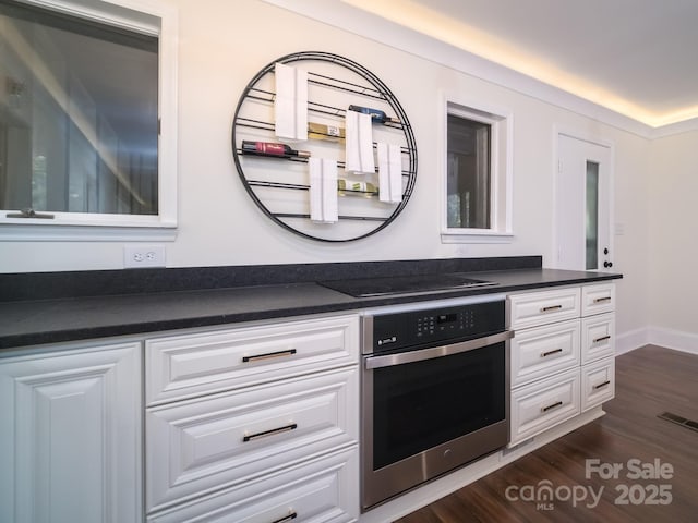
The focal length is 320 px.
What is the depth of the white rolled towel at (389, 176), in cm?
178.0
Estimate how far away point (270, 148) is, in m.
1.474
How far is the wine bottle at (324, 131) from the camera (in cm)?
161.7
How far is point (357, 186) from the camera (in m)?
1.707
